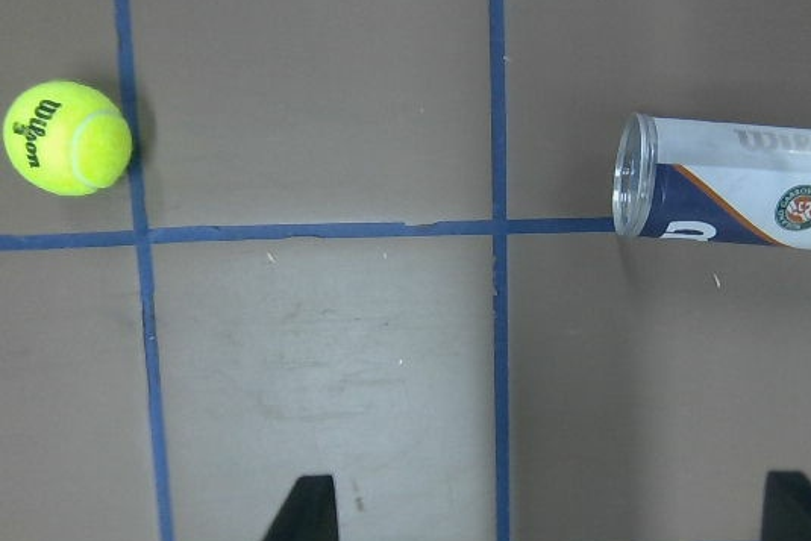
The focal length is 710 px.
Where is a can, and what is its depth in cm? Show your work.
Pixel: (692, 179)
Edges: (788, 246), (797, 130)
Size in pixels = sqrt((797 - 788)^2 + (246 - 130)^2) = 116 px
True size: about 6.9 cm
Depth = focal length * true size / size in pixels = 710 * 6.9 / 116 = 42.2 cm
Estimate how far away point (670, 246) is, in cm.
48.2
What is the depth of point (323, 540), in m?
0.13
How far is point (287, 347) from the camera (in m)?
0.48
